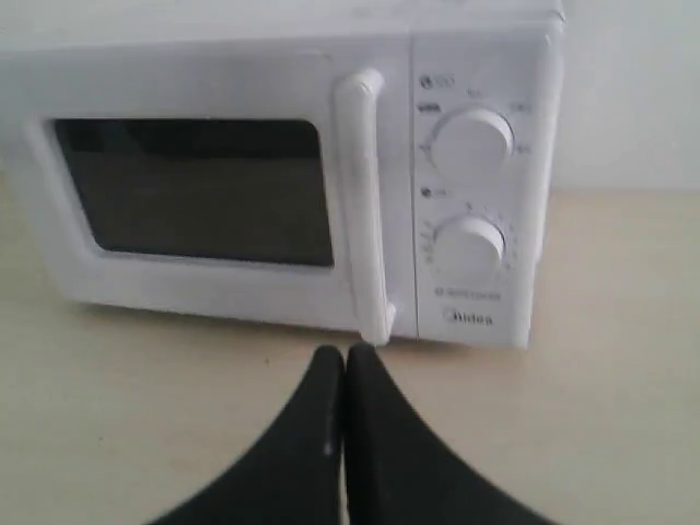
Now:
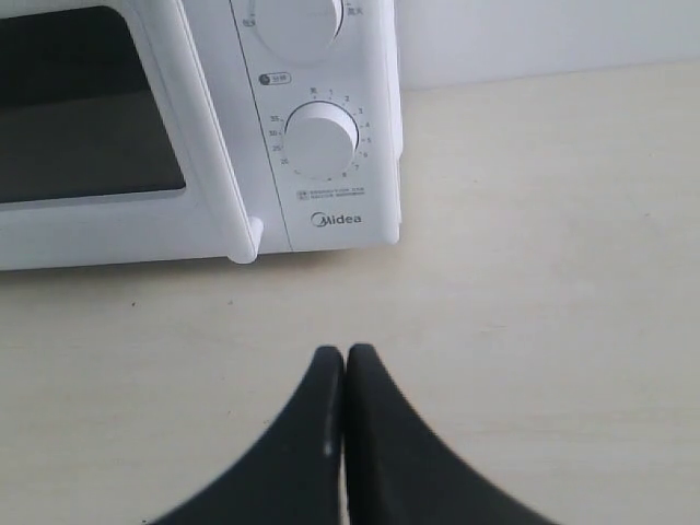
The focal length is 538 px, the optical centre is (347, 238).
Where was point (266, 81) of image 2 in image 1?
[426, 193]
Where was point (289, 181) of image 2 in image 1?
[429, 277]
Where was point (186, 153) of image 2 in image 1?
[346, 244]
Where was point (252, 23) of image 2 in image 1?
[427, 148]
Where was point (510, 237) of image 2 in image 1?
[640, 363]
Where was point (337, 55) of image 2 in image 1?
[498, 180]
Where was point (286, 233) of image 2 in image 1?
[415, 321]
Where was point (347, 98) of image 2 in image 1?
[500, 217]
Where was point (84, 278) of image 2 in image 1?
[229, 327]
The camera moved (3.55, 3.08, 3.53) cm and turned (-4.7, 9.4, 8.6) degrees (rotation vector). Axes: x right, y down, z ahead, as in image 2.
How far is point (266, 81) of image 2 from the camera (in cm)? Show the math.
Match in image 1: (426, 193)
Lens distortion: small
Corrected for the turn = (426, 193) rotated by (4.7, -9.4, -8.6) degrees = (327, 144)
Parallax in y = 144 - 81 = 63 px
Pixels from centre = 144 - 238 = -94 px
Depth = (focal length × move down - pixels from centre × move ahead) / parallax = (538 × 3.08 - (-94) × 3.53) / 63 = (1657.04 - (-331.82)) / 63 = 1988.86 / 63 = 31.6 cm
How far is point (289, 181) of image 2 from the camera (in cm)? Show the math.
Match in image 1: (429, 277)
Lens distortion: small
Corrected for the turn = (429, 277) rotated by (4.7, -9.4, -8.6) degrees = (342, 227)
Parallax in x = 342 - 289 = 53 px
Pixels from centre = 342 - 347 = -5 px
Depth = (focal length × move right - pixels from centre × move ahead) / parallax = (538 × 3.55 - (-5) × 3.53) / 53 = (1909.9 - (-17.65)) / 53 = 1927.55 / 53 = 36.4 cm
